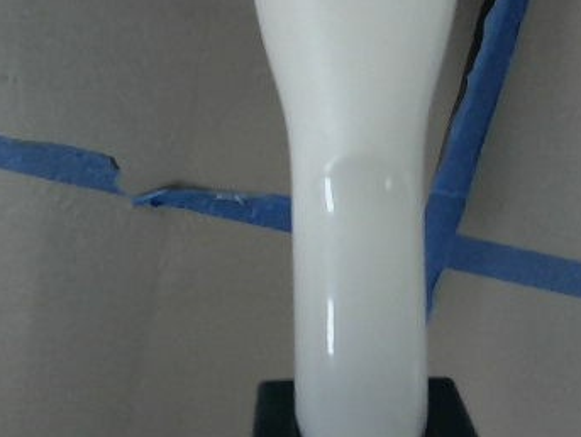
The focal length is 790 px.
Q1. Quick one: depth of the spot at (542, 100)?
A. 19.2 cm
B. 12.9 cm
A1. A. 19.2 cm

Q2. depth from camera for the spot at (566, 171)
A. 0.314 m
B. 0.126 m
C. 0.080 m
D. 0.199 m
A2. D. 0.199 m

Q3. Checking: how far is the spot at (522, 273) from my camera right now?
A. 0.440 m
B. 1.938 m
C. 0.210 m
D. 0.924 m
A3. C. 0.210 m

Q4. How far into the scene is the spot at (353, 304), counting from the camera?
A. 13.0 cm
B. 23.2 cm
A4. A. 13.0 cm

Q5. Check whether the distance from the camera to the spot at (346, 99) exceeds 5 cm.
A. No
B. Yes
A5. B. Yes

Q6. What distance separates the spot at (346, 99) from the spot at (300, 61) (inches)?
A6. 0.4 in.

